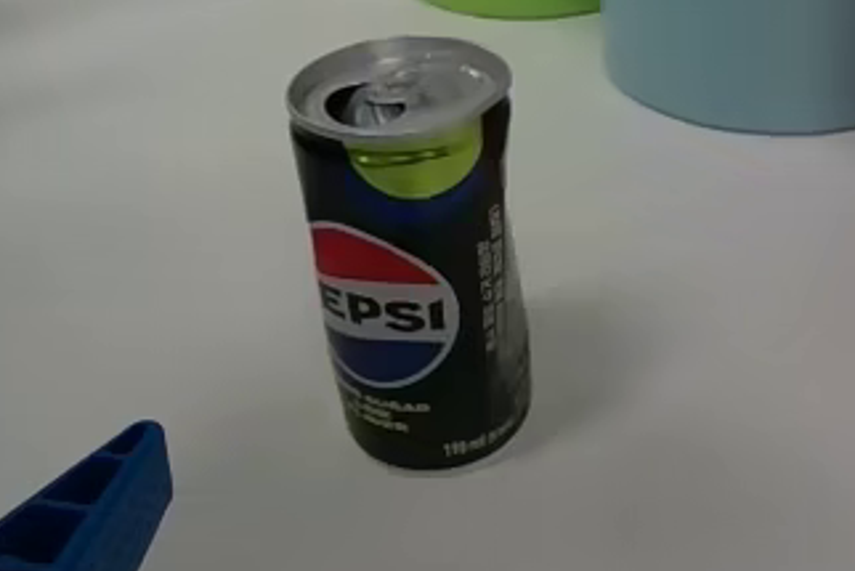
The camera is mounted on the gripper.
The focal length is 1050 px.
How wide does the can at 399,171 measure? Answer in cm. I'd estimate 4.7 cm.
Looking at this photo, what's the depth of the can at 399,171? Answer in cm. Roughly 22.7 cm from the viewpoint.
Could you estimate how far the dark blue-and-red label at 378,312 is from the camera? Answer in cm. 24.7 cm or so.
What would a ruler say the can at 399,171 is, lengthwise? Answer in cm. It comes to about 11.0 cm.
